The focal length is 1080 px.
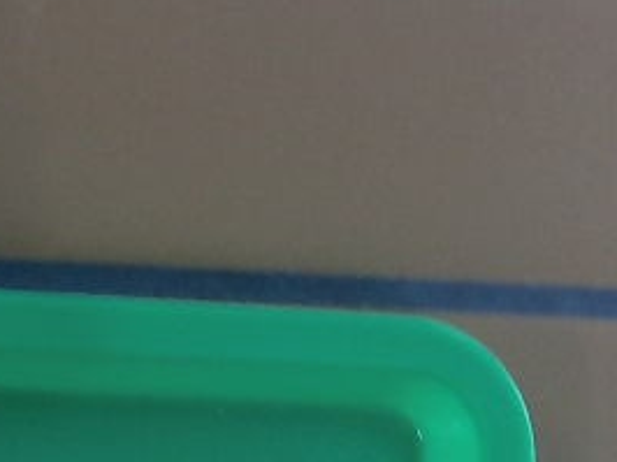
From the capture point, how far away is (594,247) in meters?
0.345

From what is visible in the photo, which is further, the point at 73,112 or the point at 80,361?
the point at 73,112

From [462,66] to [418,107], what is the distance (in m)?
0.020

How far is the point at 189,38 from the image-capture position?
0.337 meters

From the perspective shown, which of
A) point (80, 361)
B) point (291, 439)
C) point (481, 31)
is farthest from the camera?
point (481, 31)

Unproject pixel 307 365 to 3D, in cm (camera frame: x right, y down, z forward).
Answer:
(0.0, 3.7, 29.6)

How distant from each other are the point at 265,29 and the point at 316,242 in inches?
2.71

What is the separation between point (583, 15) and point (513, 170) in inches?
2.24

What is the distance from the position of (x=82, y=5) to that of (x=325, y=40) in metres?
0.076

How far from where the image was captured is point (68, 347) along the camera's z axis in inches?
11.21

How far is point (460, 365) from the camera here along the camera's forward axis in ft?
0.984

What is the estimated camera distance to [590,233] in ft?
1.132

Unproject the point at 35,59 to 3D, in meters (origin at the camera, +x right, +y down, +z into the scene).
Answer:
(-0.083, -0.052, 0.329)

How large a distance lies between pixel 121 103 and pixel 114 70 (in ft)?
0.034

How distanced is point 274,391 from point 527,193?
0.103 m

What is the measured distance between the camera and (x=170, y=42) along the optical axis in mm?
336

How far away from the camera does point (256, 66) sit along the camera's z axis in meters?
0.338

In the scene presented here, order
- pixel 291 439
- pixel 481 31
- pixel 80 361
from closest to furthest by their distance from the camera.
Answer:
1. pixel 80 361
2. pixel 291 439
3. pixel 481 31

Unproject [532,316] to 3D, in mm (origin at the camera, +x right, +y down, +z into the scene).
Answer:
(70, 27, 338)

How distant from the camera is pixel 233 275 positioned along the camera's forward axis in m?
0.327

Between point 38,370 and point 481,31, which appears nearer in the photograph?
point 38,370

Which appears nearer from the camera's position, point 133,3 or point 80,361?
point 80,361

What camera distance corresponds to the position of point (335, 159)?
337 millimetres
